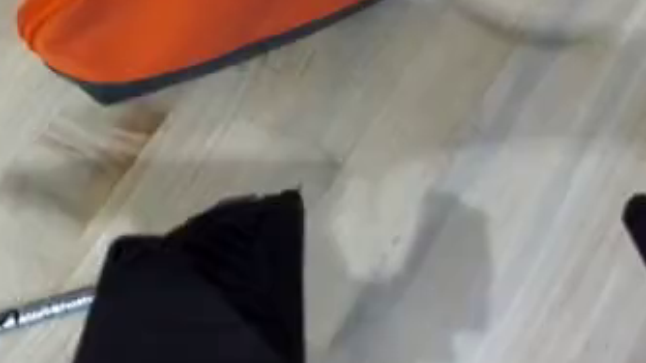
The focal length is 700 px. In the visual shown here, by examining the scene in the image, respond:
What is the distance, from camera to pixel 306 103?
0.381 meters

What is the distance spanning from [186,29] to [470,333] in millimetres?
223

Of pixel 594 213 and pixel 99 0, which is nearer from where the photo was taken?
pixel 99 0

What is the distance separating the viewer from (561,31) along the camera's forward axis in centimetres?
41.4

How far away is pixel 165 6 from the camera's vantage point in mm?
289

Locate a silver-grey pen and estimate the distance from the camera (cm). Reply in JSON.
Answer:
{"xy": [37, 313], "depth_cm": 34.5}

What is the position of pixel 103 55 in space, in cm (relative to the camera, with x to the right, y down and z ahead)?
(-9.7, -5.6, 30.9)

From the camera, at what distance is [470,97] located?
40.0cm

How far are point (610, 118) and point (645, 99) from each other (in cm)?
2.6

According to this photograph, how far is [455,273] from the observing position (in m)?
0.392

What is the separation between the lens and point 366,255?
0.383 meters

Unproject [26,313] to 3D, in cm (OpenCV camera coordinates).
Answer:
(-14.6, 6.5, 34.5)

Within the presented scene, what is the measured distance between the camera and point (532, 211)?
403mm

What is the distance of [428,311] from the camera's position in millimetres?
387

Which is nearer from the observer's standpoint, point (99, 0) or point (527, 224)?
point (99, 0)

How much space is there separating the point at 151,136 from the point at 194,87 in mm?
34

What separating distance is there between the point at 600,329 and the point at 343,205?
6.47 inches

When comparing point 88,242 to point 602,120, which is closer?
point 88,242
